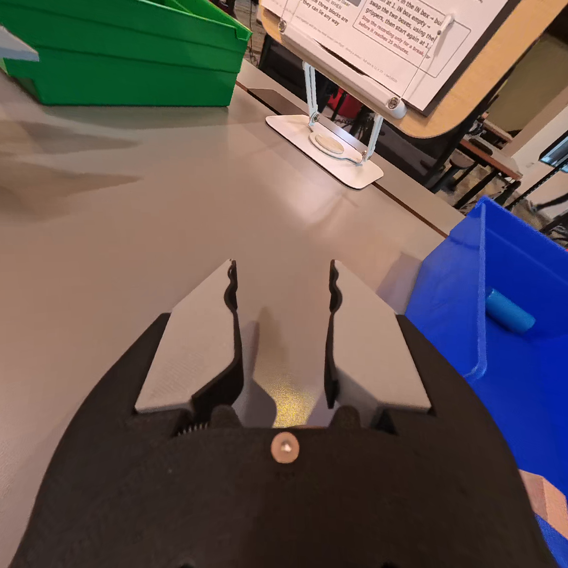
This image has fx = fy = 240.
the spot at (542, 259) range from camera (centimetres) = 28
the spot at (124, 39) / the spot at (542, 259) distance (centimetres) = 53
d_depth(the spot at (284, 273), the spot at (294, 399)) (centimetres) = 7
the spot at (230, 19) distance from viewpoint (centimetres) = 35
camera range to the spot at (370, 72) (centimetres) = 30
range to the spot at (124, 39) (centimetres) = 26
